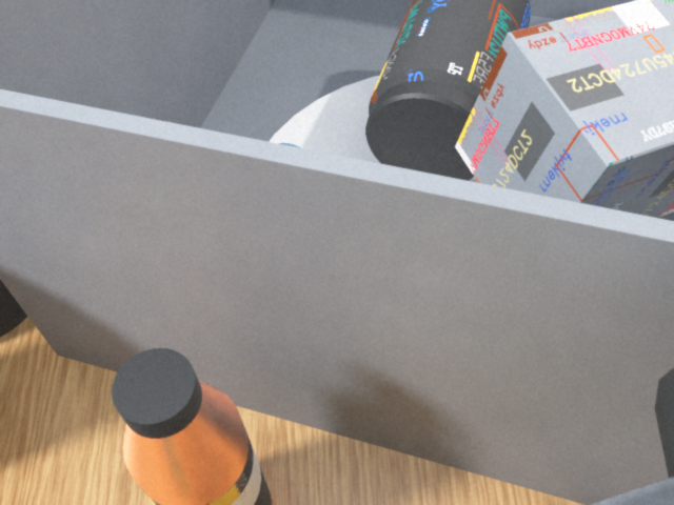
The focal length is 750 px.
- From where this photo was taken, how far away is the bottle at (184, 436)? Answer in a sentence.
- The image puts the bottle at (184, 436) at a depth of 27.7 centimetres.
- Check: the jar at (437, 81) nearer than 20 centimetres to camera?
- No.
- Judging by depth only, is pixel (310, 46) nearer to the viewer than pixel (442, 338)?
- No.
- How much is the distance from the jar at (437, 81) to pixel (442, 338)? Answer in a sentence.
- Between the jar at (437, 81) and pixel (442, 338), the distance is 18.8 centimetres.
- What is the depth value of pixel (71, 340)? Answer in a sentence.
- From the viewpoint of this photo, pixel (71, 340) is 43.1 centimetres away.
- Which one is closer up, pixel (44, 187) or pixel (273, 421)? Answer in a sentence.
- Measured from the camera, the closer of pixel (44, 187) and pixel (273, 421) is pixel (44, 187).
